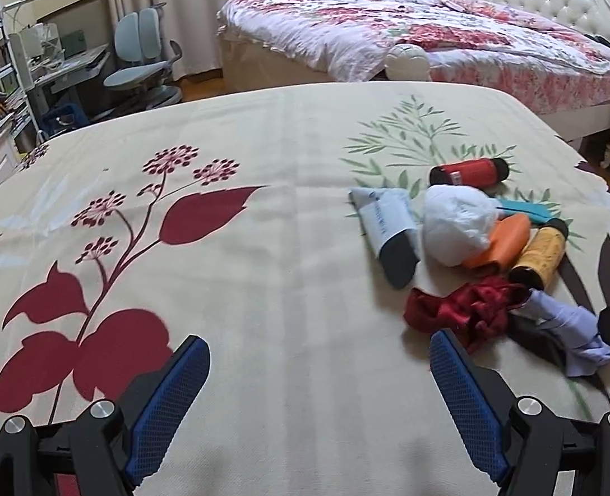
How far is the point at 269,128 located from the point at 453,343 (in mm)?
293

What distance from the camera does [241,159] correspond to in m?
0.293

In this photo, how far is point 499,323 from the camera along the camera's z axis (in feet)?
0.457

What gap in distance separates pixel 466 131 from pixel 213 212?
261 mm

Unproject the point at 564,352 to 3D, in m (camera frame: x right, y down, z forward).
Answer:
(0.139, 0.056, 0.140)

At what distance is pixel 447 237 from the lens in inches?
6.52

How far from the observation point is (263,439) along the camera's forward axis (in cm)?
12.9

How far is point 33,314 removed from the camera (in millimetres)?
182

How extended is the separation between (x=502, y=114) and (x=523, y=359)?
33.7cm

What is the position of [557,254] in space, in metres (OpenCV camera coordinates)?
(0.149, 0.004, 0.163)

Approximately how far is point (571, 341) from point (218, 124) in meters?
0.372

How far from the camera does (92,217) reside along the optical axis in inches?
9.87

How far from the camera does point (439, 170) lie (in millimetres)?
224

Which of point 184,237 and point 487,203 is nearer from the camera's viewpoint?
point 487,203

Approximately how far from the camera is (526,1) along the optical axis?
1579mm

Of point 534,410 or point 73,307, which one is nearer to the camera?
point 534,410

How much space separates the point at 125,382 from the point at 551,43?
5.574 ft

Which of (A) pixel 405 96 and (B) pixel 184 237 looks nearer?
(B) pixel 184 237

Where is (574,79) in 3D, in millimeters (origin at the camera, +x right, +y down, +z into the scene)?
(985, -624, 856)

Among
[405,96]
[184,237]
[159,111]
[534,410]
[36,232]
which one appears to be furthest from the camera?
[159,111]

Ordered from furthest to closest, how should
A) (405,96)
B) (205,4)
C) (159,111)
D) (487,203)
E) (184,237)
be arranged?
(205,4)
(159,111)
(405,96)
(184,237)
(487,203)

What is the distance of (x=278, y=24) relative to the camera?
1019 mm

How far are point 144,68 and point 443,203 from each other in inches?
94.22
